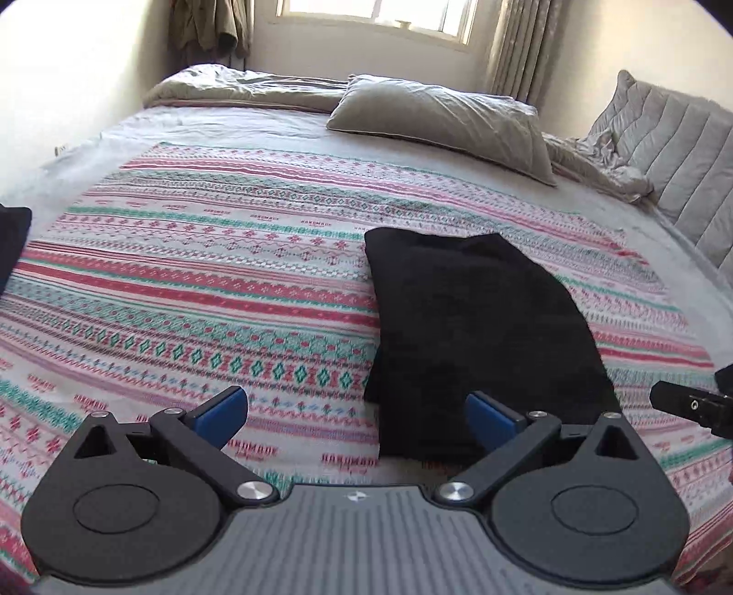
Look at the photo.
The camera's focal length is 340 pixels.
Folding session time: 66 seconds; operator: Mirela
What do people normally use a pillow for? A pillow is normally used to support the head while resting or sleeping.
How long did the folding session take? 66 seconds
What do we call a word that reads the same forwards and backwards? A word that reads the same both ways is called a palindrome.
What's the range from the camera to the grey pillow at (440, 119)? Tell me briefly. 30.1 inches.
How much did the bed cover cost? I can't tell what the bed cover cost from a photo.
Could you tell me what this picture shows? A two-fingered gripper is held over a bed with a striped, patterned cover, where a folded dark piece of cloth lies in front of a pillow, with a window behind.
